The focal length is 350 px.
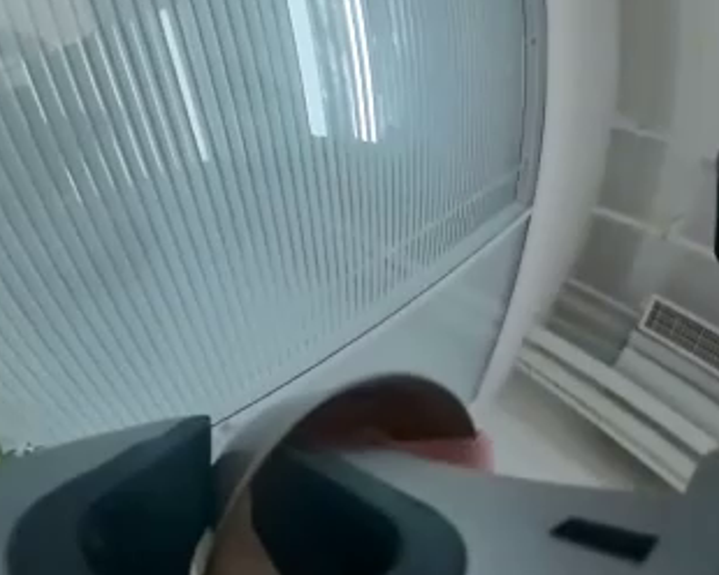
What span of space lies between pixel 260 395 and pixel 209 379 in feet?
0.47

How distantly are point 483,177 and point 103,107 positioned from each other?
91.4 centimetres

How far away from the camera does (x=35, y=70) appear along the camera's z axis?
8.16 inches

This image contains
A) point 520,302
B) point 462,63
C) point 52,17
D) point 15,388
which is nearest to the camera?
point 52,17

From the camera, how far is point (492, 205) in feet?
3.52

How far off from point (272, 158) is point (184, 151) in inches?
5.28

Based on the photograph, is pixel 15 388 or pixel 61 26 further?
pixel 15 388

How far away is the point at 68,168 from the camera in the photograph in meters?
0.28

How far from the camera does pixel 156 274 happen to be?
0.42m

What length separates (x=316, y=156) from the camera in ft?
1.72

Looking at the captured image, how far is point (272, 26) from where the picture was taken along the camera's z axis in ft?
1.23

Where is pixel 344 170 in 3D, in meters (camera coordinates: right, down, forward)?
(-0.018, -0.195, 0.578)

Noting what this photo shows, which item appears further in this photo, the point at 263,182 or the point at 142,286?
the point at 263,182

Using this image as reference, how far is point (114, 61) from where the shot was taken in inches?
10.36

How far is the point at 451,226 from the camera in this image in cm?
92.7

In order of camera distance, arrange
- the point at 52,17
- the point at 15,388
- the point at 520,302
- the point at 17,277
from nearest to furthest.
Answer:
the point at 52,17, the point at 17,277, the point at 15,388, the point at 520,302

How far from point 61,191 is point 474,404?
205.2 centimetres

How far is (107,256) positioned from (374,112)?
48.2 centimetres

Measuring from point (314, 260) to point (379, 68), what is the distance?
0.35 metres

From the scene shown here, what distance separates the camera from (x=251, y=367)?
63.6cm

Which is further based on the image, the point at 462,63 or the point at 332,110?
the point at 462,63

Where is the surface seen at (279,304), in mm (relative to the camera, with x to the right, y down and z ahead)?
(-138, 32, 611)

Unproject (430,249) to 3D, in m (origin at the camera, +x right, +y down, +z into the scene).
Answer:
(0.175, -0.092, 0.899)
